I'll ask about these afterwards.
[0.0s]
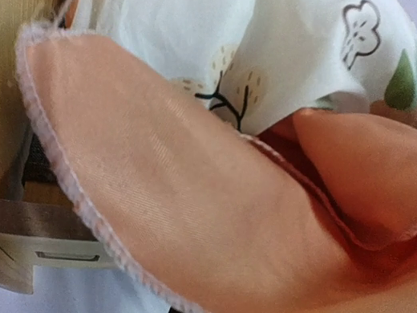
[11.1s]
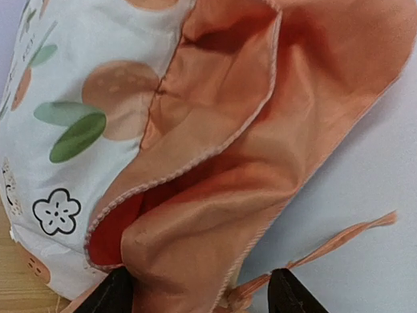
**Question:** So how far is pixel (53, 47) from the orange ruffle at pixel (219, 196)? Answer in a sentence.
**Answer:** Measured in 3D, the distance from pixel (53, 47) to the orange ruffle at pixel (219, 196) is 10.8 centimetres.

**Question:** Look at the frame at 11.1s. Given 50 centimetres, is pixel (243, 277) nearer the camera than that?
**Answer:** Yes.

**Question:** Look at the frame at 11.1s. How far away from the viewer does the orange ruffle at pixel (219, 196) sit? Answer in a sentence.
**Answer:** From the look of it, the orange ruffle at pixel (219, 196) is 9.2 centimetres from the camera.

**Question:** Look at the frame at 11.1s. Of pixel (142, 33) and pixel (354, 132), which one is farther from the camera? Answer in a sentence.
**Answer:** Out of pixel (354, 132) and pixel (142, 33), the one further from the camera is pixel (354, 132).

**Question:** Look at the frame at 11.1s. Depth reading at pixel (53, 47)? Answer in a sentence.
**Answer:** Measured from the camera, pixel (53, 47) is 11.4 centimetres away.

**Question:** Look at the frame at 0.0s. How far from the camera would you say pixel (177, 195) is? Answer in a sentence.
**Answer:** From where the picture was taken, pixel (177, 195) is about 4.4 centimetres away.

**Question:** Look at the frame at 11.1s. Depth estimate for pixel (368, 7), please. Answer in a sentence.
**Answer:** The distance from the camera to pixel (368, 7) is 9.8 centimetres.

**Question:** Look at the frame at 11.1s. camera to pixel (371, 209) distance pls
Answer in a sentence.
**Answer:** Pixel (371, 209) appears at a camera distance of 16.2 centimetres.

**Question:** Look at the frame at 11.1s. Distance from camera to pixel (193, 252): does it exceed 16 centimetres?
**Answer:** No.

